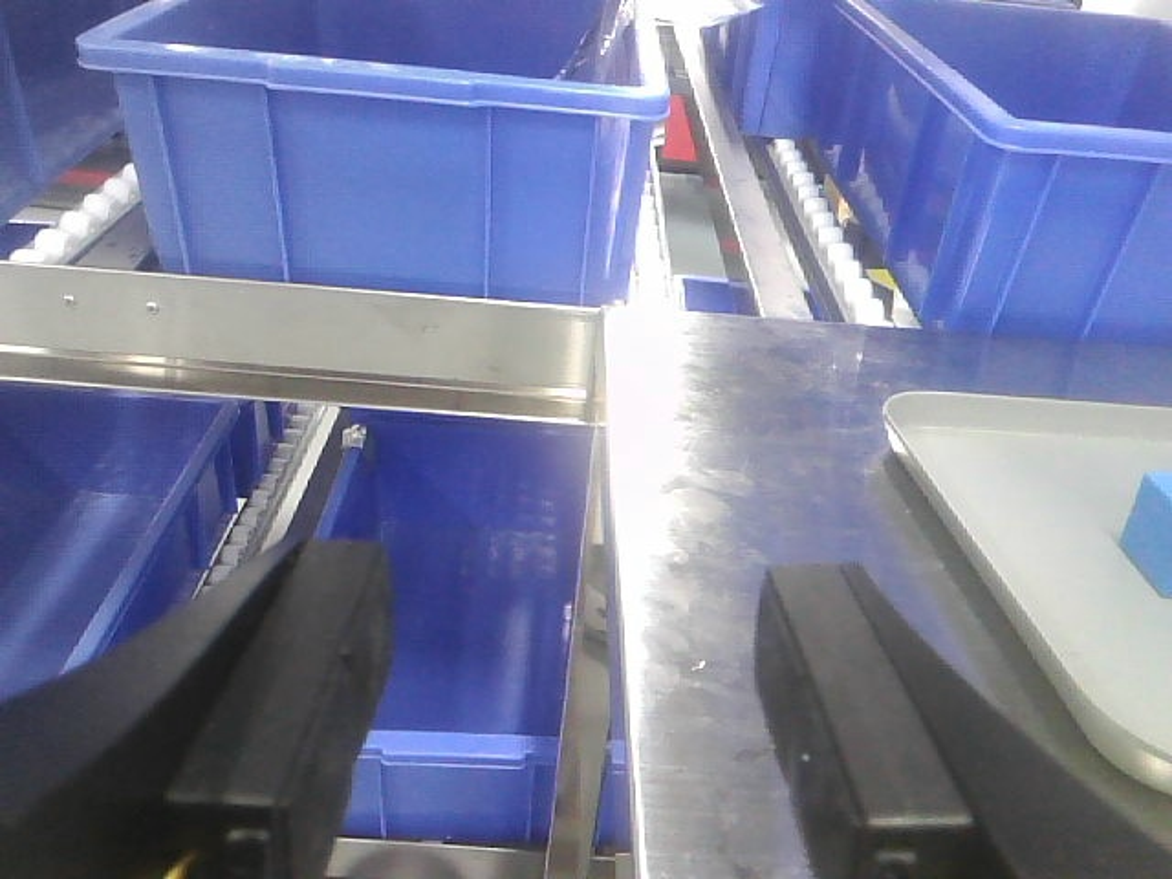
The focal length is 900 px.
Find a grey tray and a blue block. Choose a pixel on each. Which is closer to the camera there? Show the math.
Grey tray: pixel (1031, 480), depth ≈ 43.0 cm
Blue block: pixel (1145, 541), depth ≈ 36.4 cm
Depths: 36.4 < 43.0
Answer: blue block
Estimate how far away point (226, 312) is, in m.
0.628
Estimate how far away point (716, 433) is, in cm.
45.9
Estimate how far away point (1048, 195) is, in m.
0.571
